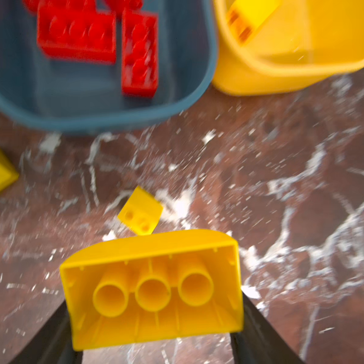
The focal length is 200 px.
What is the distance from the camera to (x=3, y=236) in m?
0.161

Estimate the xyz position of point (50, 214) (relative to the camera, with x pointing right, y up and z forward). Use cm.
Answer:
(-12.1, -2.8, 17.3)

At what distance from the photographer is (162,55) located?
0.685 ft

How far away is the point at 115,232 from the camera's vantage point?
190mm

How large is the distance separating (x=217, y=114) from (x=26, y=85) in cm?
18.5

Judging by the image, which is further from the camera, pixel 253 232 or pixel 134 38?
pixel 253 232

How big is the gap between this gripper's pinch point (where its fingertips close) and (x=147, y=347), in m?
0.139

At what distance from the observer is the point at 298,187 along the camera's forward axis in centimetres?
25.1

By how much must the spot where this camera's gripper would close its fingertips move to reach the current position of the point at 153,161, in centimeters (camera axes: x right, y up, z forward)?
(-1.7, 7.0, 11.0)

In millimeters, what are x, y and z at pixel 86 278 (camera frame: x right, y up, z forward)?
(-35, -33, 70)

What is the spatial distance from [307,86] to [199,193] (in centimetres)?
18.1

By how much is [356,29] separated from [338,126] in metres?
0.094

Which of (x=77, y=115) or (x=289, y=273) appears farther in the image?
(x=289, y=273)

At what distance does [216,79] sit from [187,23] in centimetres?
5.4

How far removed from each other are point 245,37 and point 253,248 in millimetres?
205

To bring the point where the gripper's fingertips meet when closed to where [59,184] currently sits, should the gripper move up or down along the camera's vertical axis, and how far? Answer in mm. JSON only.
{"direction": "up", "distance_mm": 48}

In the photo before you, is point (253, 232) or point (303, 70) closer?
point (303, 70)

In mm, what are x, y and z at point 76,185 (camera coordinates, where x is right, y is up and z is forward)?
(-100, -3, 181)

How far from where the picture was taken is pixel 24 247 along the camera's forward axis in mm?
165

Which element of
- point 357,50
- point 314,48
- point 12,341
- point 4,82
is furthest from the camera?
point 314,48

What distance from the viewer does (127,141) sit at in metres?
0.198

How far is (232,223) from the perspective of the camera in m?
0.225

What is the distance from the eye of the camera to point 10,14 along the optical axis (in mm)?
155

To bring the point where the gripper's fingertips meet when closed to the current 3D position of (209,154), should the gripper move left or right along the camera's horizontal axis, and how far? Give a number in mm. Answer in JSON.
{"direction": "right", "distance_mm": 40}

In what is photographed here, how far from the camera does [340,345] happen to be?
25.4cm

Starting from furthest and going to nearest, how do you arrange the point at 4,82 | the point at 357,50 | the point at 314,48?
the point at 314,48, the point at 357,50, the point at 4,82

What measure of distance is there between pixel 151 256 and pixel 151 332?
0.080 ft
